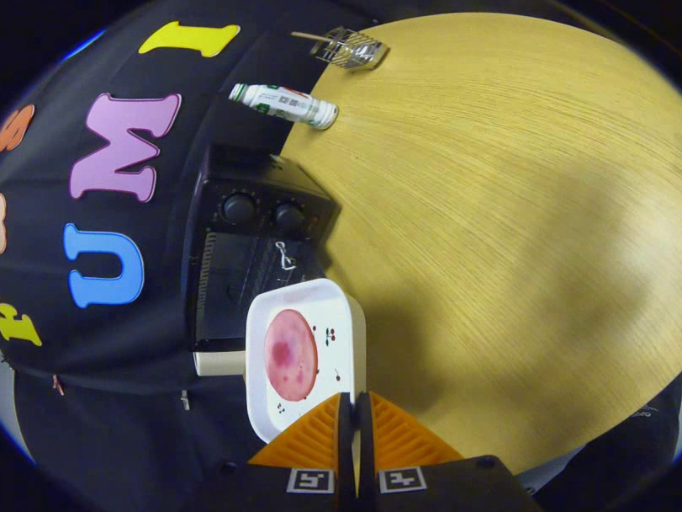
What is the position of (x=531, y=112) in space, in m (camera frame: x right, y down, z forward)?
(0.109, -0.103, 0.111)

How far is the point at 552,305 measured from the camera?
0.104 meters

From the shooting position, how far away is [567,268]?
10.0cm

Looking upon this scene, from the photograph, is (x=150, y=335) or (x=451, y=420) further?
(x=150, y=335)

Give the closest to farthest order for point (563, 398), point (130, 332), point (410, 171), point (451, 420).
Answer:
point (563, 398)
point (451, 420)
point (410, 171)
point (130, 332)

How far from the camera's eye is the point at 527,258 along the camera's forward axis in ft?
0.389

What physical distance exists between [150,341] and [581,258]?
0.871 m

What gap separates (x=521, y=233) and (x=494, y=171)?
4.6 cm

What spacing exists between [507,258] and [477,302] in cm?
3.4

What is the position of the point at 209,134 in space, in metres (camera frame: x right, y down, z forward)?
(-0.302, -0.327, 0.524)

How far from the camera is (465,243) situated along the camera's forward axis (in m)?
0.152

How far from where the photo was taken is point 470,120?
0.148 meters

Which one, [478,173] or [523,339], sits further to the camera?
[478,173]

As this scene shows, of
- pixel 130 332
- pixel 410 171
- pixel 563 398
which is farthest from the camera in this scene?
pixel 130 332

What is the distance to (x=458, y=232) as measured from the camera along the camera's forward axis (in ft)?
0.512

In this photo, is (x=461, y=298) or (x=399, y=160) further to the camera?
(x=399, y=160)

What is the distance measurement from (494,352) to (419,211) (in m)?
0.115

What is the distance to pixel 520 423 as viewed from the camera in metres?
0.101

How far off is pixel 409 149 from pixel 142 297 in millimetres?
788

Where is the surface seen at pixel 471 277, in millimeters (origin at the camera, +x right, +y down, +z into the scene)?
(75, 13, 146)

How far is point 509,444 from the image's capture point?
10.1 cm

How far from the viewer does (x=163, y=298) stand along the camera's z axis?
66.3 cm

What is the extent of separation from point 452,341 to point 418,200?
0.361ft
